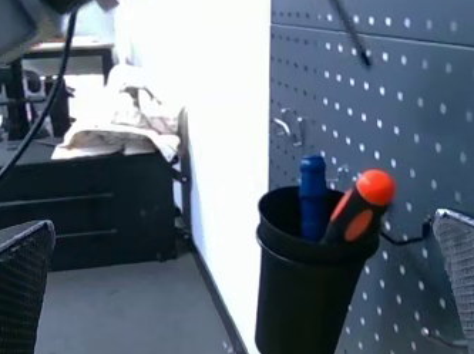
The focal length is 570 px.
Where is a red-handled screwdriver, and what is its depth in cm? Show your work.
Pixel: (365, 202)
Edges: (341, 200), (379, 223)
Apparent span = √((379 - 341)² + (223 - 200)²) = 44 px
True span ≈ 2.5 cm
Depth = focal length · true span / apparent span = 570 · 2.5 / 44 = 32.4 cm
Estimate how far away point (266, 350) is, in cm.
40.0
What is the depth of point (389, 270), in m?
0.415
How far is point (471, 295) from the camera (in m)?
0.093
